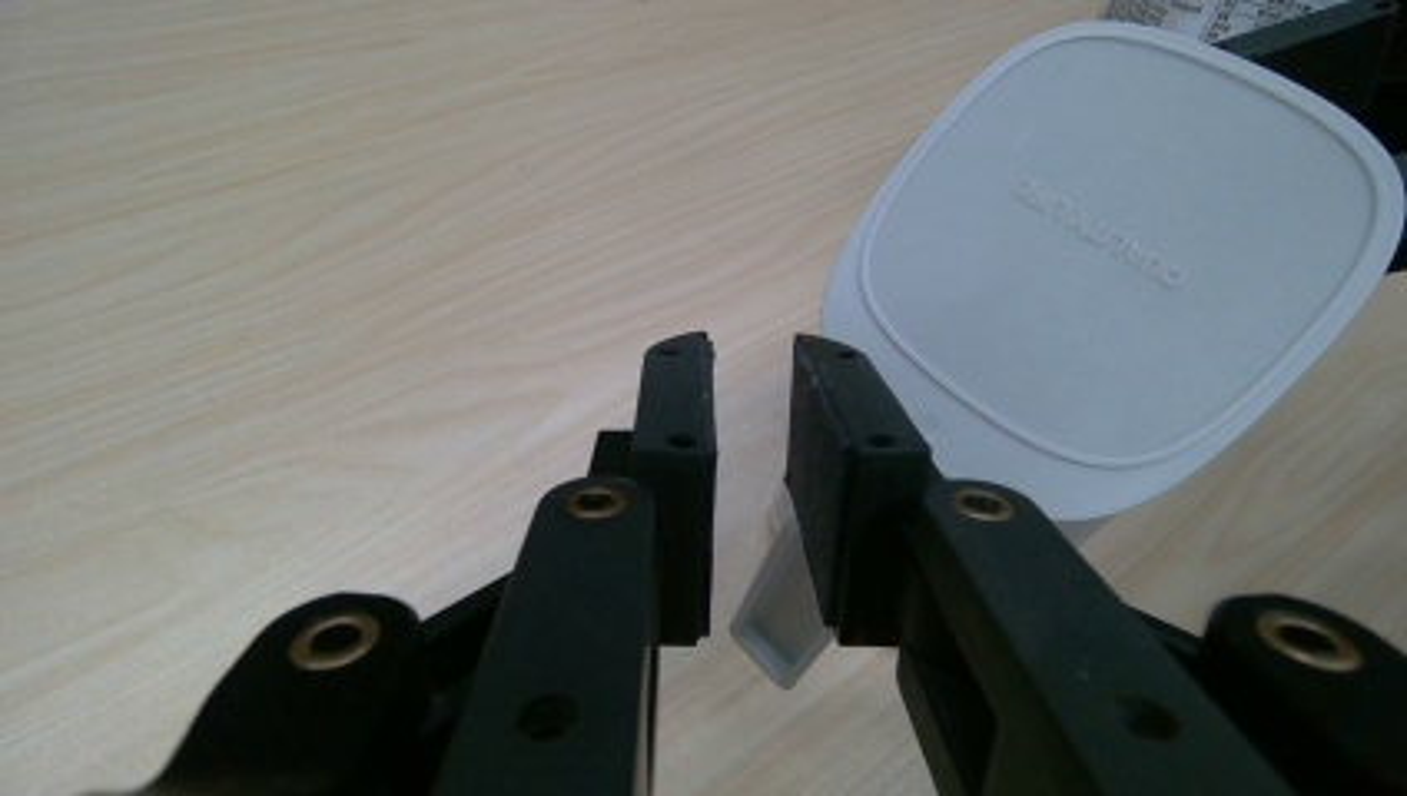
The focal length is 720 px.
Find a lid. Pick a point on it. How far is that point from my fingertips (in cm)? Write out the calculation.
Where the fingertips would meet: pixel (765, 446), depth ≈ 11.4 cm
Lid: pixel (1116, 257), depth ≈ 12.9 cm
Forward = object depth - fingertip depth = 12.9 - 11.4 = 1.5 cm
Right of the fingertips ≈ 6.5 cm
Down from the fingertips ≈ -3.3 cm
Distance = √(forward² + right² + down²) = √(1.5² + 6.5² + (-3.3)²) = 7.4 cm
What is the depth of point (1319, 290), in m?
0.116
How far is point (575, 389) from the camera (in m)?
0.259
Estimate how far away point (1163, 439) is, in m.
0.121
